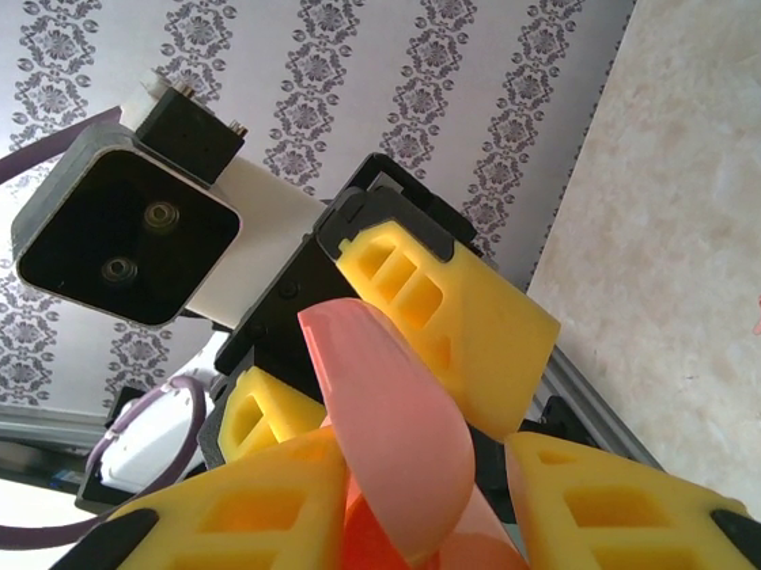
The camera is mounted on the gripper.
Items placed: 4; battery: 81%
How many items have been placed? 4 items
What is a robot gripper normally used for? It is used to grasp, hold and move objects.
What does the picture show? Yellow gripper fingers are around a glossy pink-orange object, with a second robot arm and patterned wallpaper behind.
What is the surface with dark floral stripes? Patterned wallpaper
Current distance from fingertips to the point at (394,421)? Tell me briefly. Something like 0.023 m.
